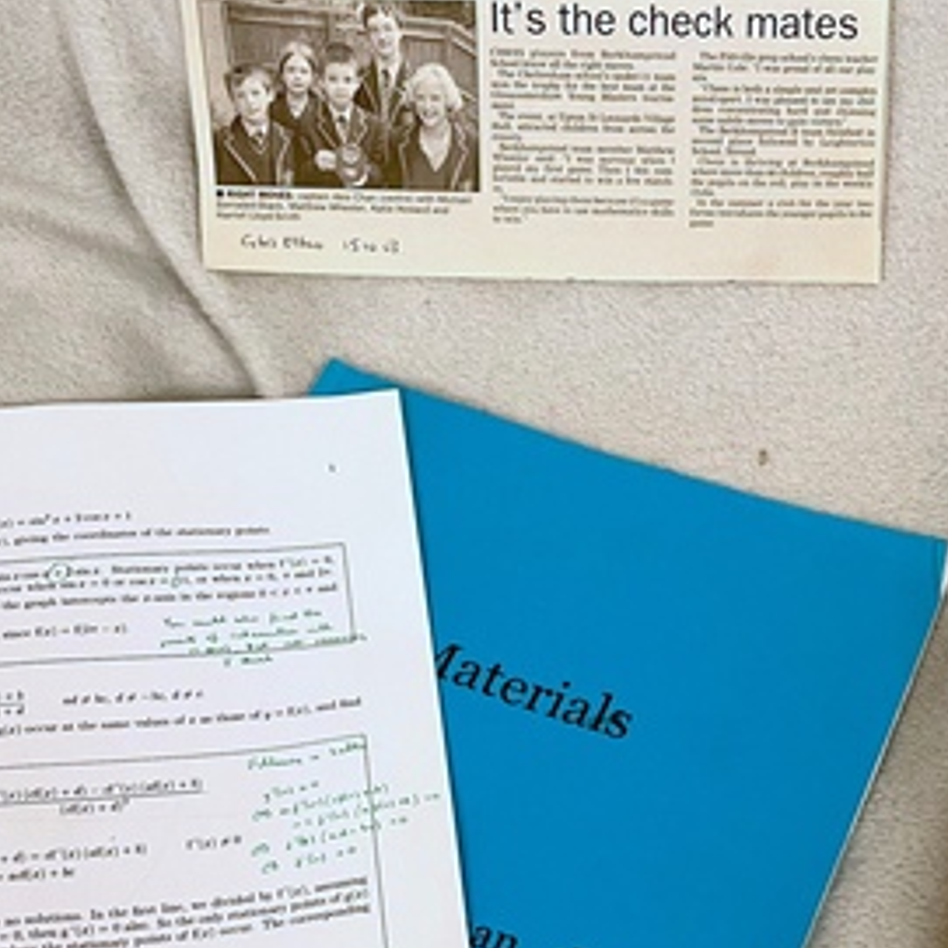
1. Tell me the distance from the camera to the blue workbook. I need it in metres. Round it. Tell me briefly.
Somewhere near 0.62 meters.
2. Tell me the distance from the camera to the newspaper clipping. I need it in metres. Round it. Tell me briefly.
Somewhere near 0.69 meters.
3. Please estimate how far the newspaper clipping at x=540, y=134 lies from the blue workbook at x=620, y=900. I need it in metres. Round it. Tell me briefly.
It's about 0.24 meters.
